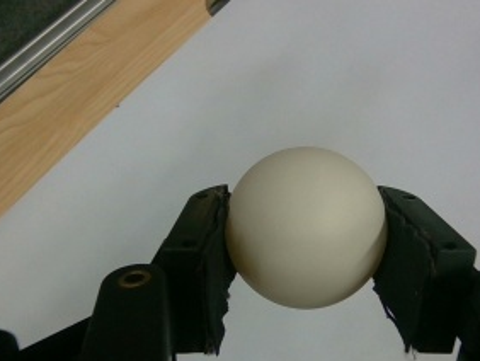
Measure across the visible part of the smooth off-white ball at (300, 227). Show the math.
True size ≈ 4.0 cm
Edge pixels: (227, 227), (385, 227)
Apparent size = 385 − 227 = 158 px
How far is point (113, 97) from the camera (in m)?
0.334
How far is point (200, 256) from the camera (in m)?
0.076
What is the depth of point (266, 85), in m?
0.310
